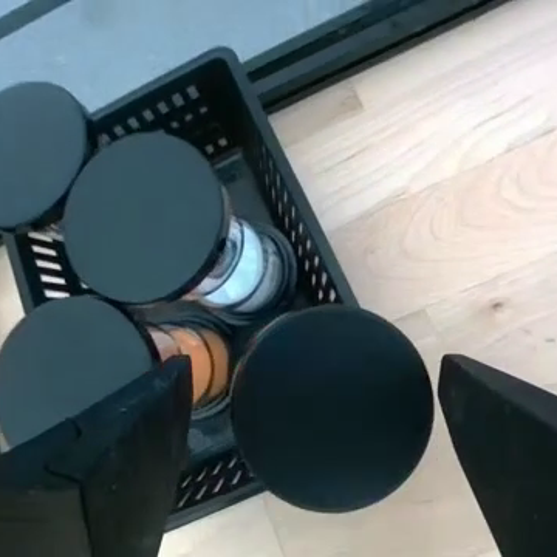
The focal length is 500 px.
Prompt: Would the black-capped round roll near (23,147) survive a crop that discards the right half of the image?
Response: yes

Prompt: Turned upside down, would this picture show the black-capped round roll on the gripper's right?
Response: yes

